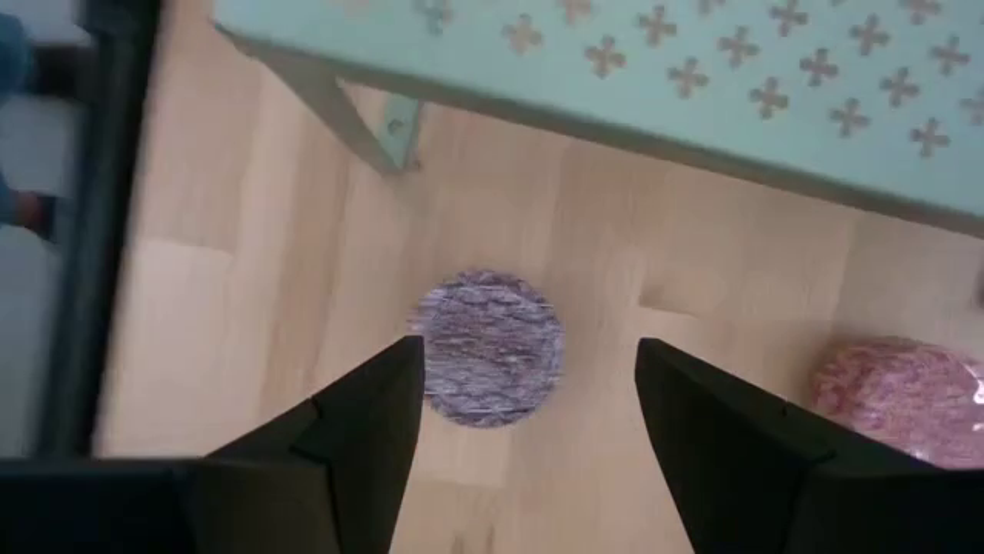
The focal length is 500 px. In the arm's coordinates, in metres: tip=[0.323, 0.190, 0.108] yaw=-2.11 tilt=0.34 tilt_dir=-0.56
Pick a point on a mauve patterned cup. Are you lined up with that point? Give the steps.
Mauve patterned cup: pixel (486, 323)
Going straight down, the gripper lands at: (515, 323)
Error right in the image ≈ -0.011 m
Error up in the image ≈ -0.001 m
Image right, in the arm's axes = (cos(yaw), sin(yaw)) = (cos(-2.11), sin(-2.11)) = (-0.513, -0.858)
Image up, in the arm's axes = (-sin(yaw), cos(yaw)) = (0.858, -0.513)
Move = error right × image right + error up × image up = -0.011 × (-0.513, -0.858) + (-0.001) × (0.858, -0.513) = (0.005, 0.010) m
Goal = tip + move = (0.323, 0.190) + (0.005, 0.010) = (0.328, 0.200) m
Distance to move = √(0.005² + 0.010²) = 0.011 m
Lined up (within 0.02 m)? 0.011 < 0.02, so yes
